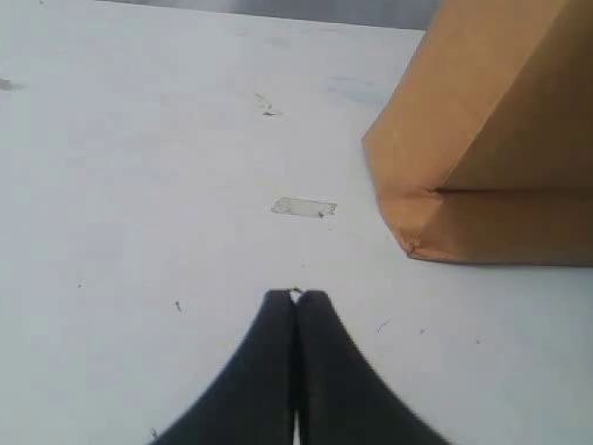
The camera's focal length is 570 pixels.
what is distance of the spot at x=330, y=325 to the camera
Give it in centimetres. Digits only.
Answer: 10.1
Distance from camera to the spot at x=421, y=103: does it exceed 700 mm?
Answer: No.
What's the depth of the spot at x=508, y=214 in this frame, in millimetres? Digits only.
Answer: 400
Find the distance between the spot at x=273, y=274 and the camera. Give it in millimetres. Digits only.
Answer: 370
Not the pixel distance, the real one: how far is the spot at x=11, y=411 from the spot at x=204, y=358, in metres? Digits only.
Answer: 0.091
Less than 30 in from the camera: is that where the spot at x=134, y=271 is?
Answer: Yes.
